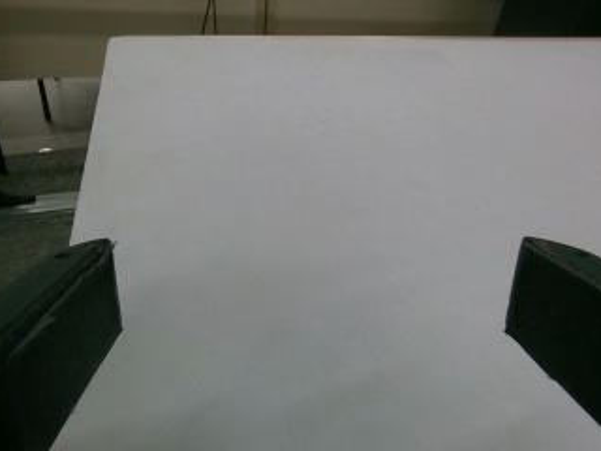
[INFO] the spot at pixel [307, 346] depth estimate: 6.2 inches
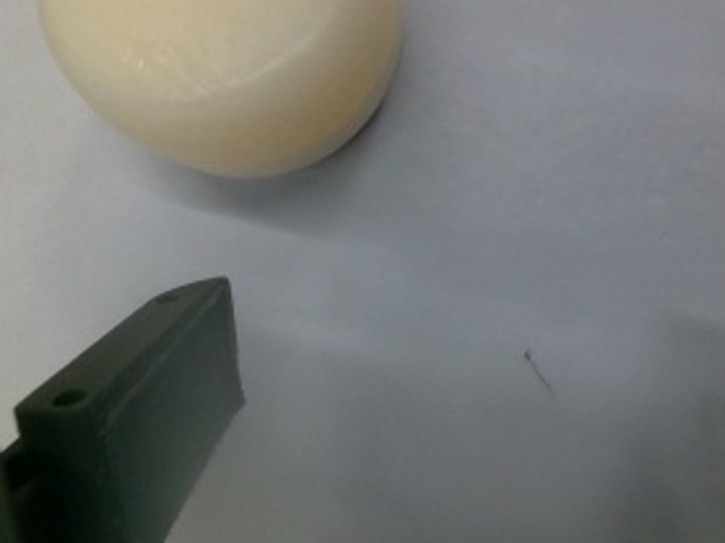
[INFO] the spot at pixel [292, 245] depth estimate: 5.3 inches
